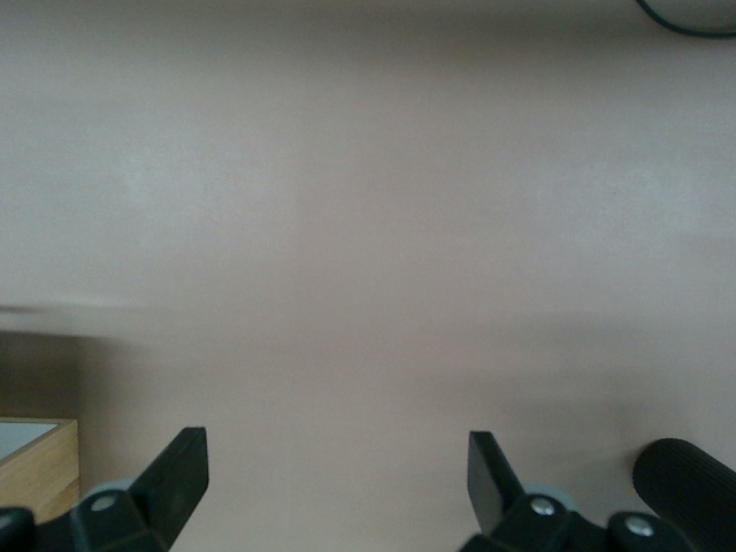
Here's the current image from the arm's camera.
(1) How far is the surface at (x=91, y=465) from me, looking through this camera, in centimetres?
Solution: Looks like 55.6 cm.
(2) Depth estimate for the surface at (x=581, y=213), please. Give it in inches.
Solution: About 21.0 in from the camera.
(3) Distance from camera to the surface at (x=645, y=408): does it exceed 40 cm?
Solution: yes
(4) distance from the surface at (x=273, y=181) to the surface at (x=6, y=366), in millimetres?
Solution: roughly 403 mm
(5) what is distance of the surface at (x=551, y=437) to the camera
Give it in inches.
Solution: It's 21.9 in away.
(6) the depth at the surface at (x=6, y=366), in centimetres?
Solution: Somewhere near 54.5 cm.
